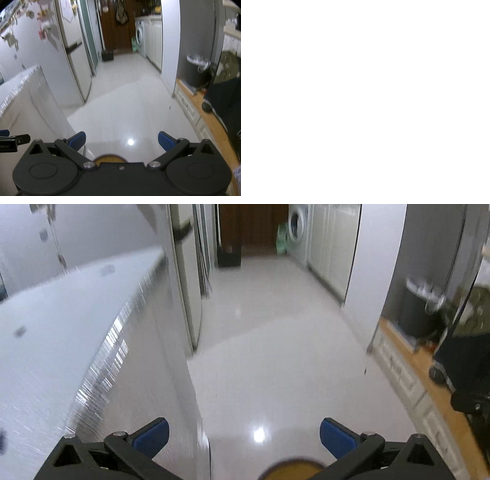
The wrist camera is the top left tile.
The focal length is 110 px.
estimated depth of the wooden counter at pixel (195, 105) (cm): 80.6
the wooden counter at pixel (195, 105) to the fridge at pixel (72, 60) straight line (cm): 123.5
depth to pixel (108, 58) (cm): 232.0
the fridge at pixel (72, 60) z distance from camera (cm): 99.6
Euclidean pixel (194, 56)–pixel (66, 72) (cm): 128.7
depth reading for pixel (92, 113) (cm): 122.0
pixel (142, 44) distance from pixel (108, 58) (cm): 81.2
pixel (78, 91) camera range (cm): 118.7
